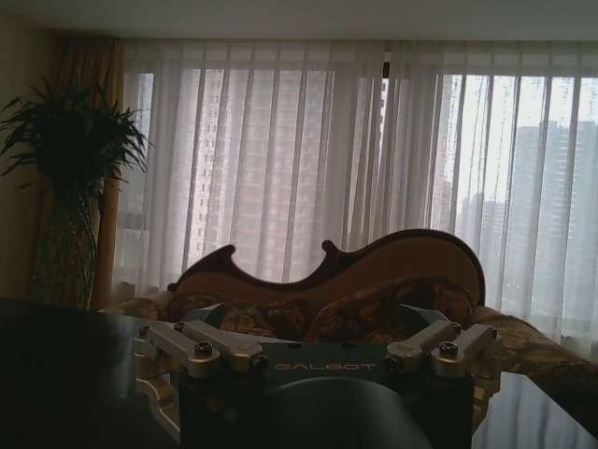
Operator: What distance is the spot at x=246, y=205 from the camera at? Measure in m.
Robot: 2.652 metres
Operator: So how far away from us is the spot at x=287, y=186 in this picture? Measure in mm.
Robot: 2609 millimetres
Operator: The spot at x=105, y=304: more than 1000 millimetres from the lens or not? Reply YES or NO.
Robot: YES
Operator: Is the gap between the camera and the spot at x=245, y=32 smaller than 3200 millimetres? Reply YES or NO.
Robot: YES
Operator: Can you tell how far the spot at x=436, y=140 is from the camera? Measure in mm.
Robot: 2478 millimetres
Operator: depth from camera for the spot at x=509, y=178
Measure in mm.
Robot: 2388 millimetres
